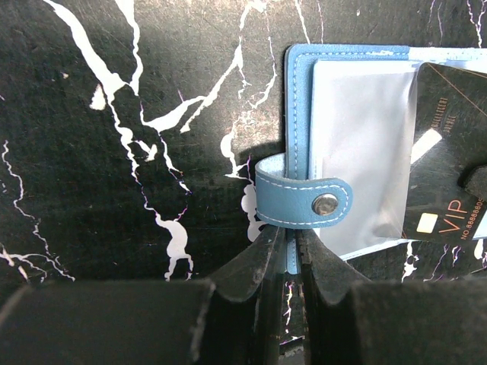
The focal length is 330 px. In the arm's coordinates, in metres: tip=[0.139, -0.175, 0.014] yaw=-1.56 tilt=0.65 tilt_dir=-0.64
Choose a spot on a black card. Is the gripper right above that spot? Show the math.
Black card: pixel (475, 106)
Going straight down, the gripper lands at: (286, 222)
Offset right in the picture ≈ 0.080 m
Offset up in the picture ≈ 0.052 m
Picture right, in the arm's axes = (cos(yaw), sin(yaw)) = (cos(-1.56), sin(-1.56)) = (0.011, -1.000)
Picture up, in the arm's axes = (-sin(yaw), cos(yaw)) = (1.000, 0.011)
Move = offset right · picture right + offset up · picture up = 0.080 · (0.011, -1.000) + 0.052 · (1.000, 0.011) = (0.053, -0.079) m
Goal = tip + move = (0.139, -0.175) + (0.053, -0.079) = (0.192, -0.254) m
Length of the move = √(0.053² + (-0.079)²) = 0.095 m
Lined up (within 0.02 m)? 0.095 ≥ 0.02, so no
